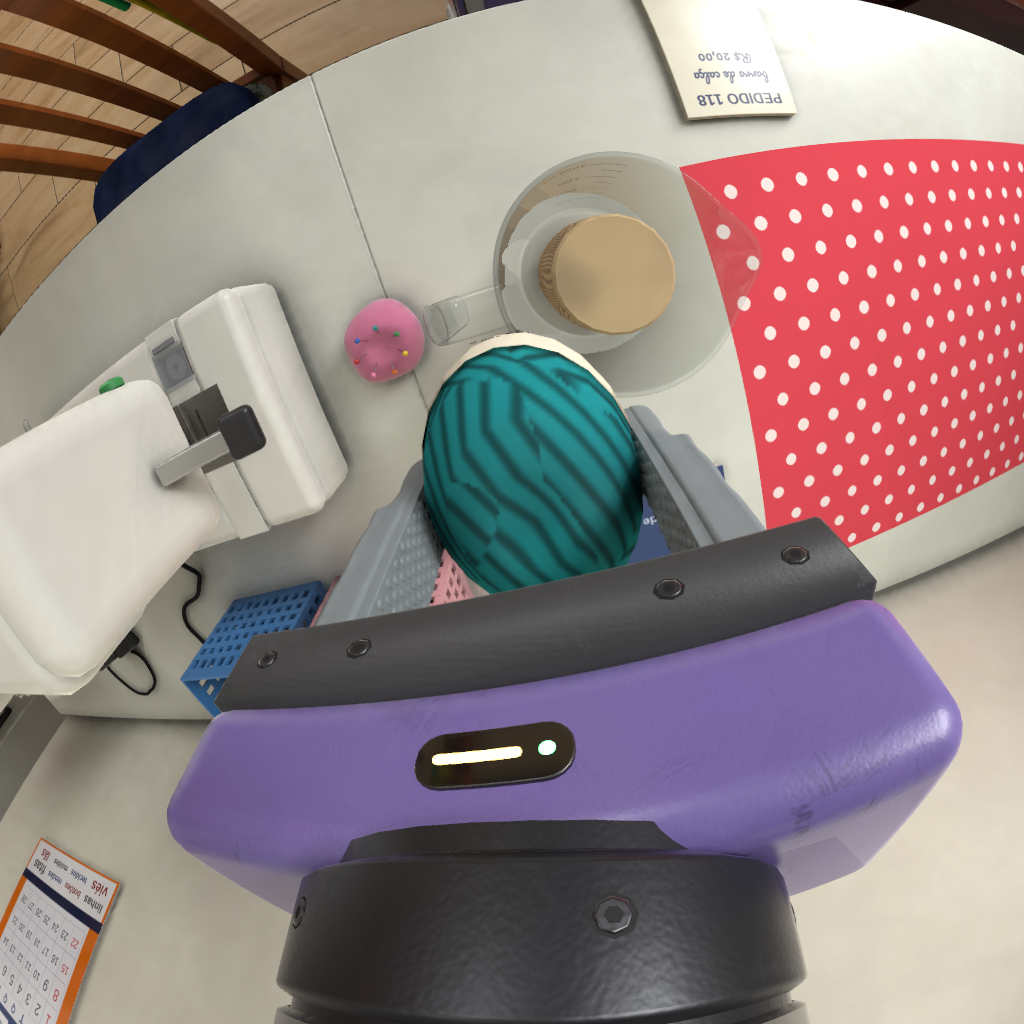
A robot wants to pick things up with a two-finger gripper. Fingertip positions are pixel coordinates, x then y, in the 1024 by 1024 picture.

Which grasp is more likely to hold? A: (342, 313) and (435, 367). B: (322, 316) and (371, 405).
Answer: A

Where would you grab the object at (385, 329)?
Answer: [[365, 291], [413, 383]]

